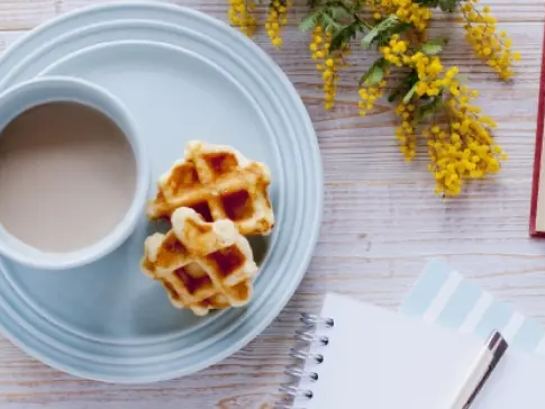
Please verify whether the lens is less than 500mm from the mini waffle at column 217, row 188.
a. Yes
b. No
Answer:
b
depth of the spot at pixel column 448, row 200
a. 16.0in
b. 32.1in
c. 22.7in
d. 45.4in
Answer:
b
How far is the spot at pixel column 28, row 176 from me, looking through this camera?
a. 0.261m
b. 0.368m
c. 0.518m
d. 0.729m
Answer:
d
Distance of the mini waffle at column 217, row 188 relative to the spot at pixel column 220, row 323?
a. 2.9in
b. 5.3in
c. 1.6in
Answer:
a
